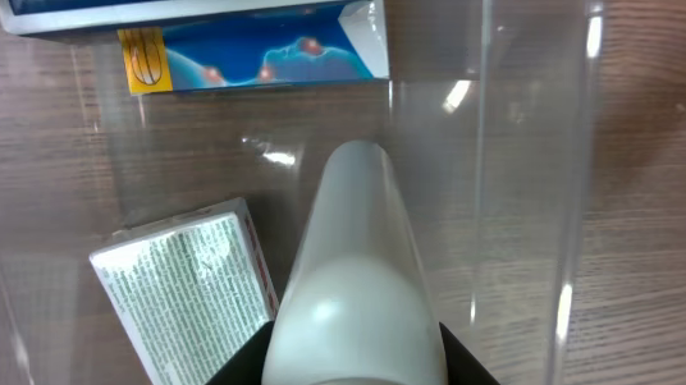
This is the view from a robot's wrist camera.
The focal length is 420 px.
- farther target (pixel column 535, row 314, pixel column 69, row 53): Pixel column 535, row 314
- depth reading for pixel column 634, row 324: 23.6 centimetres
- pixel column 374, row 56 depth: 13.3 centimetres
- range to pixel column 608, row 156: 20.5 centimetres
